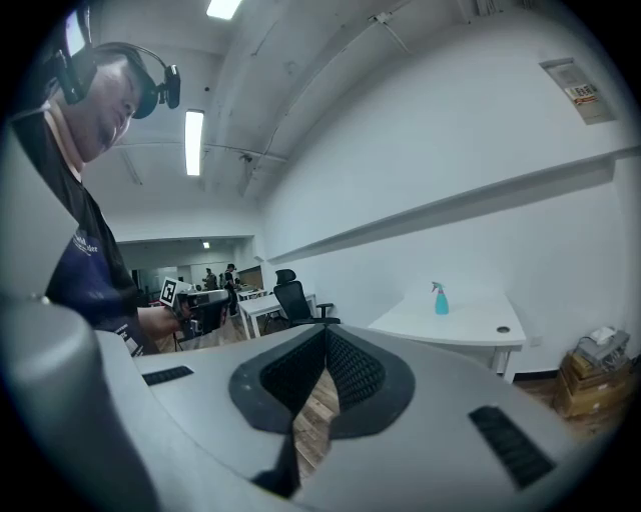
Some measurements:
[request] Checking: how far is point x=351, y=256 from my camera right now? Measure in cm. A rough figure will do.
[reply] 168
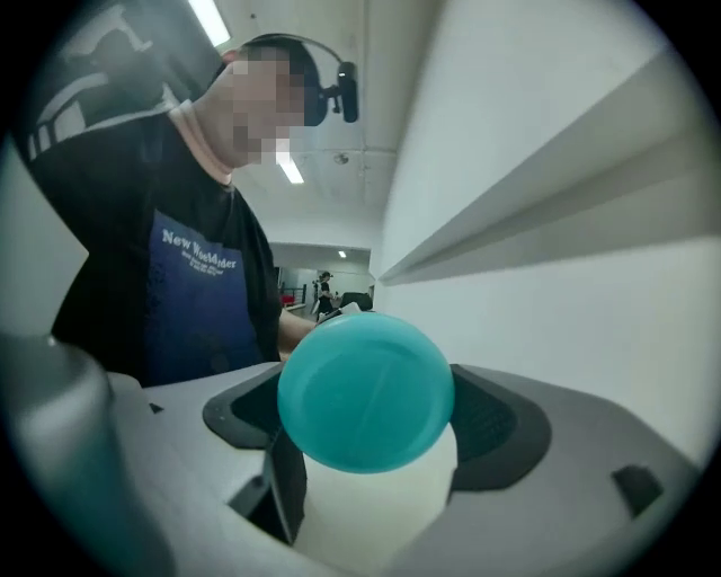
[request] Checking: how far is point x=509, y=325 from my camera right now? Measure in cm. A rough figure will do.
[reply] 39
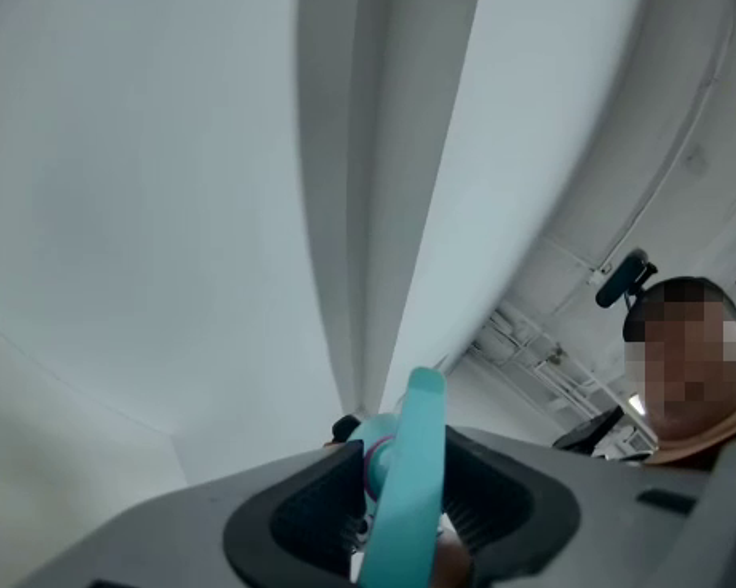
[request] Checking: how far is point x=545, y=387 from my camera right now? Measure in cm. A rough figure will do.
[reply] 221
